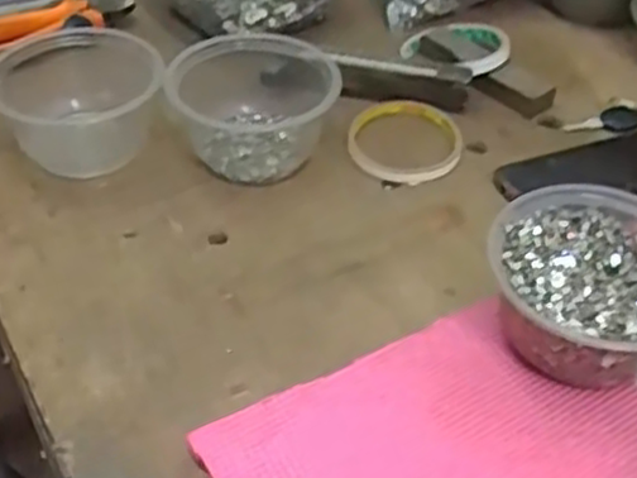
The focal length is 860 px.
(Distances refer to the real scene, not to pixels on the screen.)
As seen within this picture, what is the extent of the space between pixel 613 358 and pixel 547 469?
0.209 feet

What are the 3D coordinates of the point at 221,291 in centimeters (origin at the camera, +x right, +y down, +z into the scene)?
(-5.8, 3.2, 51.8)

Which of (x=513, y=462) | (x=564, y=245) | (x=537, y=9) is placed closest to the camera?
(x=513, y=462)

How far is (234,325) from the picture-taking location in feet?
1.630

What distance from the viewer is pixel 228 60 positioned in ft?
2.036

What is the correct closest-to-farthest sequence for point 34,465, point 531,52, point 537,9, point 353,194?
1. point 353,194
2. point 531,52
3. point 537,9
4. point 34,465

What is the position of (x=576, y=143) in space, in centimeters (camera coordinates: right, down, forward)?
(19.0, -7.0, 63.1)

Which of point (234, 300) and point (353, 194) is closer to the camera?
point (234, 300)

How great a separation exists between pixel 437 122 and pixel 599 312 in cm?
25.4

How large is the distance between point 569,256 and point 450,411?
10.7 centimetres

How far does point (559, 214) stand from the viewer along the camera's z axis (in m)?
0.482

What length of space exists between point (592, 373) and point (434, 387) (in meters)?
0.080

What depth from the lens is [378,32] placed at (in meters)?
0.764

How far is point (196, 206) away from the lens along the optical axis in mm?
578

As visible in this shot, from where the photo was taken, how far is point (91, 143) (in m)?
0.580

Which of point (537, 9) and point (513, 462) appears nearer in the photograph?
point (513, 462)

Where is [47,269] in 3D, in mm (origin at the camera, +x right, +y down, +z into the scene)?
(-165, 19, 524)

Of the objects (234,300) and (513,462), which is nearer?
(513,462)

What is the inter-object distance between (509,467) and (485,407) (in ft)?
0.116

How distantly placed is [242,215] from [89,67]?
0.173m

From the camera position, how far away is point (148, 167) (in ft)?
1.962

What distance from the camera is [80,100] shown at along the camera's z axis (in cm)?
62.4

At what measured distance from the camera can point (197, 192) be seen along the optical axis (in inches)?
23.18
